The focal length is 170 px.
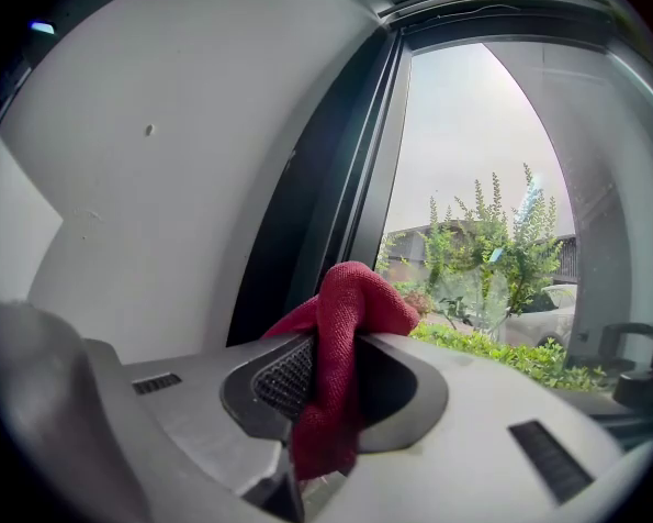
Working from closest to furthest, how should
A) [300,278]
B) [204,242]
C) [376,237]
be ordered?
1. [204,242]
2. [300,278]
3. [376,237]

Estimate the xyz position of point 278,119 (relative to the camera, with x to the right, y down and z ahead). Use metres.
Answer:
(-0.046, -0.127, 0.118)

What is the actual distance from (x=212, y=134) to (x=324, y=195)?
0.333 feet

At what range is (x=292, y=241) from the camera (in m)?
0.14

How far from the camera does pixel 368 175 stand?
154 millimetres

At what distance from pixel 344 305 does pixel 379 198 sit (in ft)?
0.44

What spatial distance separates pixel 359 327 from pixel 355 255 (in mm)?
74

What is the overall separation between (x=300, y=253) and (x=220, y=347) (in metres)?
0.11

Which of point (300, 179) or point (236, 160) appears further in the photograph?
point (300, 179)

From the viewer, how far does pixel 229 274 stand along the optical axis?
0.391 feet

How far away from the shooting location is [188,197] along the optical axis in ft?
0.29

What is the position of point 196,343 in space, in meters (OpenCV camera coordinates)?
(-0.101, 0.064, 0.106)

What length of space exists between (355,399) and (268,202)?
0.503ft

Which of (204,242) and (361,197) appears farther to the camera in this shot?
(361,197)

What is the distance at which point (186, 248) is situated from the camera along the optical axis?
95 mm

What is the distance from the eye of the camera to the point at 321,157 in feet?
0.48

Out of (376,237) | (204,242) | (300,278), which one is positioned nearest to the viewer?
(204,242)

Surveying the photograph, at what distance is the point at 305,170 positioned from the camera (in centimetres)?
14.2

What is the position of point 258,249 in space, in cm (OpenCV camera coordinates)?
(-5.5, -0.9, 13.0)

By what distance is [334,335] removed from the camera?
0.09 m

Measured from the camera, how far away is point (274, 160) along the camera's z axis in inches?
5.00

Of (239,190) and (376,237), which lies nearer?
(239,190)
